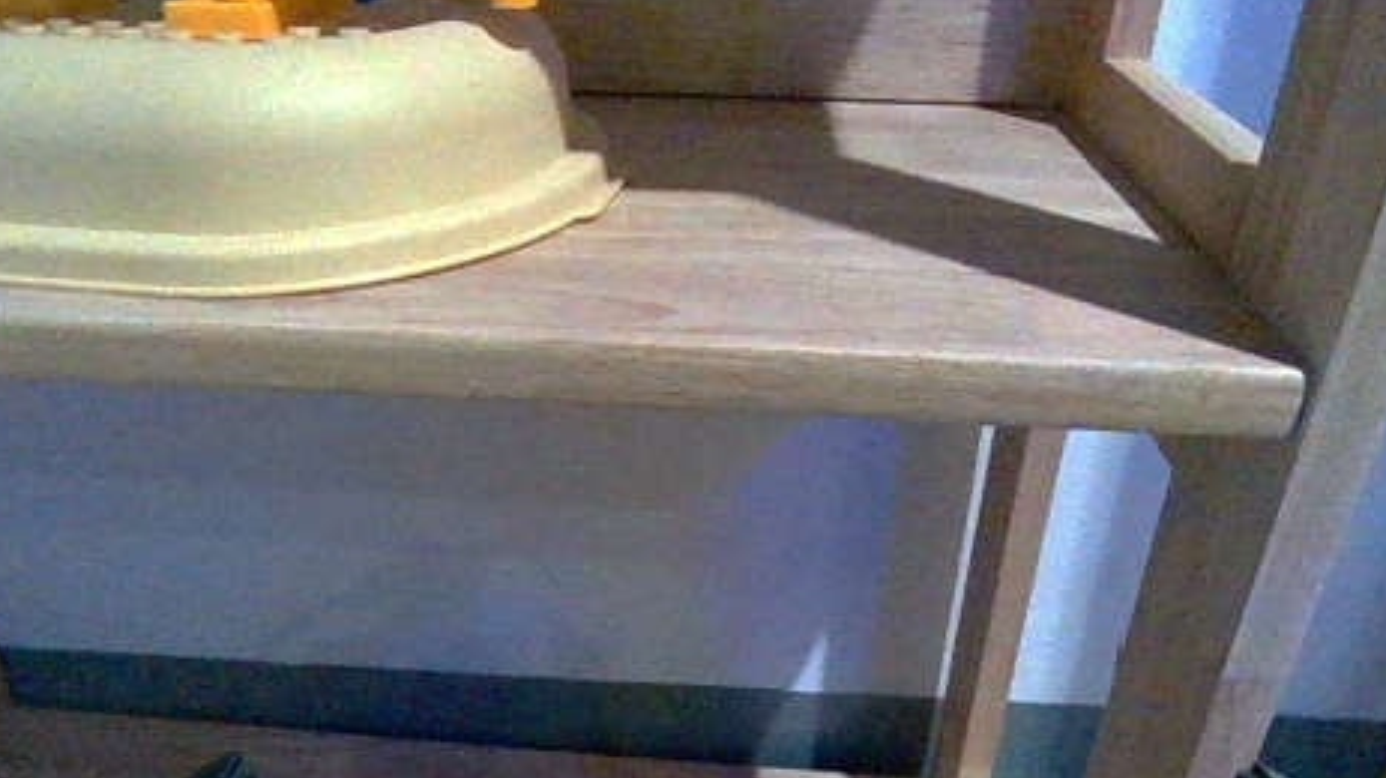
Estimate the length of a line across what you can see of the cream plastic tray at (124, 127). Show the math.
Real span ≈ 6.8 cm
Opposite edges: (142, 25), (146, 292)
Span in pixels = √((146 − 142)² + (292 − 25)²) = 267 px
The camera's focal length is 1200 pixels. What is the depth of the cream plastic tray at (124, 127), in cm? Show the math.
Distance from the camera = focal length × real span / span in pixels = 1200 × 6.8 / 267 = 30.6 cm
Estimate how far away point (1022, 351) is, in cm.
26.8
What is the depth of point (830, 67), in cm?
49.2
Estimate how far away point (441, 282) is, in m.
0.301
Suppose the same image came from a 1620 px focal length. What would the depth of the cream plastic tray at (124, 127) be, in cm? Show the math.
Distance from the camera = focal length × real span / span in pixels = 1620 × 6.8 / 267 = 41.3 cm
